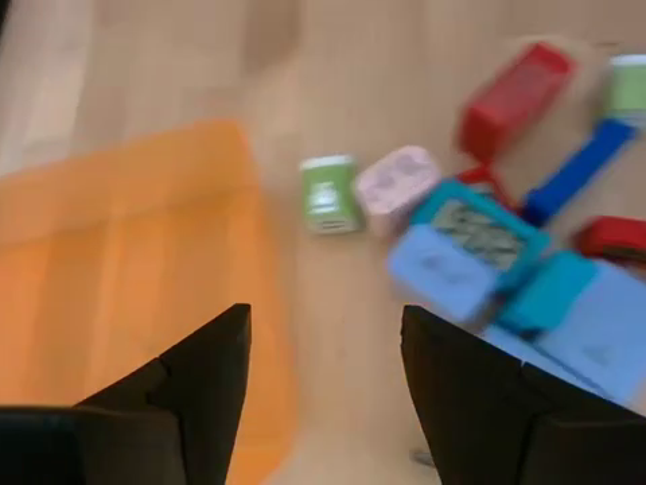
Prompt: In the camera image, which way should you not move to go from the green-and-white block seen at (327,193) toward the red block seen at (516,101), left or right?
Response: left

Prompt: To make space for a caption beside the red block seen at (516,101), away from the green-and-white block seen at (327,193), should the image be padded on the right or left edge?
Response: right

